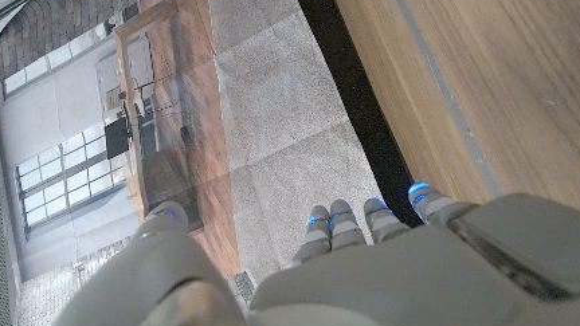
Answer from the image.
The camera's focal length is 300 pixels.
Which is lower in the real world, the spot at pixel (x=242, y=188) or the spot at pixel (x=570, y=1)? The spot at pixel (x=570, y=1)
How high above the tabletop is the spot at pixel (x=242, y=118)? 9.6 in
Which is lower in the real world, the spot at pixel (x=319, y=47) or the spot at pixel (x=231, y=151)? The spot at pixel (x=319, y=47)
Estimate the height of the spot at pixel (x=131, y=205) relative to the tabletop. 20.2 in
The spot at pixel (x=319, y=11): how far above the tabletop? 1.5 in
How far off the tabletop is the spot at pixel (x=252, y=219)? 10.8 in
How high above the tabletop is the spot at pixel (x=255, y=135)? 8.9 in
